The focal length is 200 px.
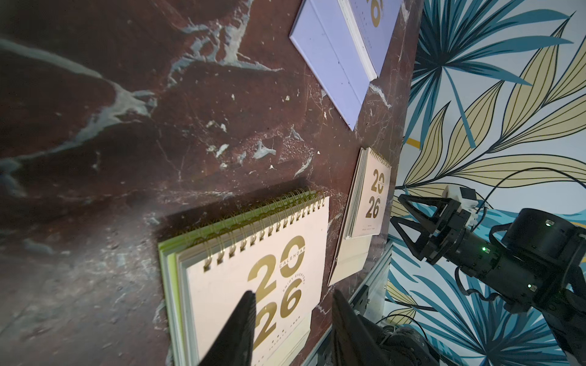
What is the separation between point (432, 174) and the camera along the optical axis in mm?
547

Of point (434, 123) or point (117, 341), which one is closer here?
point (117, 341)

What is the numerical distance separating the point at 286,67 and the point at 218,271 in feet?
0.519

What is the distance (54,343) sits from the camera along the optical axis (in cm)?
9.8

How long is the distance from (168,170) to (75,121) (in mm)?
43

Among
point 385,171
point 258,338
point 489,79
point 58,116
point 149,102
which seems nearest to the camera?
point 58,116

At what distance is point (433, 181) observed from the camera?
1.799 feet

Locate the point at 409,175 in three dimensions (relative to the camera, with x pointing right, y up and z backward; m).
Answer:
(0.333, 0.019, -0.585)

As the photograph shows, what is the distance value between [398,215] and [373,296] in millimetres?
233

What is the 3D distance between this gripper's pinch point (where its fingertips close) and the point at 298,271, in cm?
11.1

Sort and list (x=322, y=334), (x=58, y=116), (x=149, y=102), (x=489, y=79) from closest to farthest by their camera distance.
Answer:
1. (x=58, y=116)
2. (x=149, y=102)
3. (x=322, y=334)
4. (x=489, y=79)

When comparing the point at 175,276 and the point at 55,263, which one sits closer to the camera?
the point at 55,263

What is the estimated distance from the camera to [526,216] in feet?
1.013

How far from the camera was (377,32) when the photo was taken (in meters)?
0.265

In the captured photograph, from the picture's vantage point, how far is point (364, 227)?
0.359 meters

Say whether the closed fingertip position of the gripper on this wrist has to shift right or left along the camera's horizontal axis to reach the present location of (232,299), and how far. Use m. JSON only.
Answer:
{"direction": "left", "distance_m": 0.041}

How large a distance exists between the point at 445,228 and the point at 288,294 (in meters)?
0.297

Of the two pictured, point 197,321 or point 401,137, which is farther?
point 401,137

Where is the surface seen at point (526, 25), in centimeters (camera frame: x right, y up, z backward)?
(45.8, 28.9, -40.1)

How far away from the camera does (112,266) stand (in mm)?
110

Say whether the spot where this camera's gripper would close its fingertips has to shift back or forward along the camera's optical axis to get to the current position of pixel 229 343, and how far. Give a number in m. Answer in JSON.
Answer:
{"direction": "back", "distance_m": 0.031}

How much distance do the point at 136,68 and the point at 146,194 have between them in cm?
6.1

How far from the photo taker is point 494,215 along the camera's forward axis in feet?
1.567

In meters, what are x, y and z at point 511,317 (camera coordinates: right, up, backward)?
(0.526, -0.304, -0.492)

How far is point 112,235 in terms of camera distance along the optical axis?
0.107 m

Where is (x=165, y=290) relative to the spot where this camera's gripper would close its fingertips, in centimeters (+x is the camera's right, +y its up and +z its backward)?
(-8.0, -1.4, -3.4)

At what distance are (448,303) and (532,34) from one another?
0.615 metres
